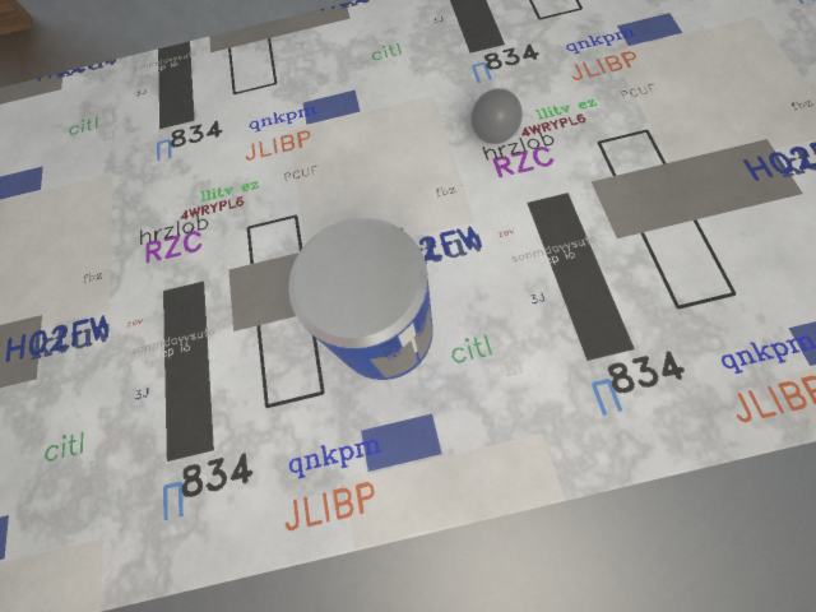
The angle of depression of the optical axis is 70 degrees.
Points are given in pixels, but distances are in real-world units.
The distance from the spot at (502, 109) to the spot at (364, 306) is 8.7 in.
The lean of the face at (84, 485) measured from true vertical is 90 degrees.
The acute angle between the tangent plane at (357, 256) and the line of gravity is 90 degrees.
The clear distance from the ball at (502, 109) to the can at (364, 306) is 5.7 in.
